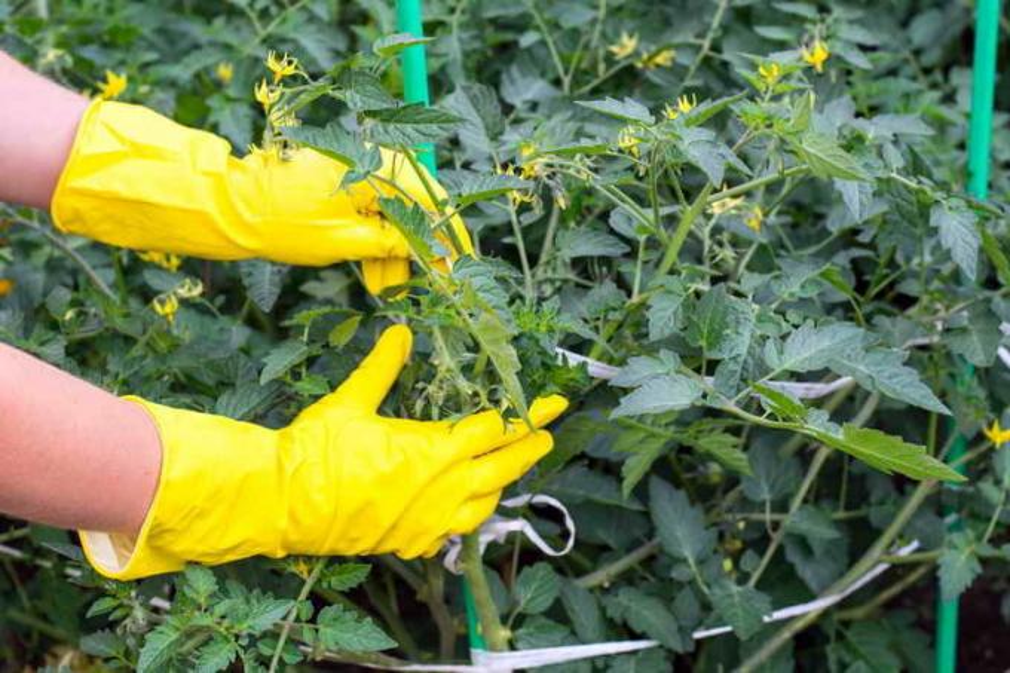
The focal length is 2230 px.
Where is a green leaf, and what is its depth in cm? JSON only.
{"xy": [887, 453], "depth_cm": 127.2}
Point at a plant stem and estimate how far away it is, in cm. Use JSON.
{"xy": [483, 596], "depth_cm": 143.6}
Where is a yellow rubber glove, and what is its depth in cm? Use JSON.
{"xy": [321, 477], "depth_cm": 133.2}
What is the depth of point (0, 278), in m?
1.699
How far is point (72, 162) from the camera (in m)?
1.424
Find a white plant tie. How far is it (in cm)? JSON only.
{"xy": [513, 526], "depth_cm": 145.3}
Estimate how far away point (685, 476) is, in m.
1.595
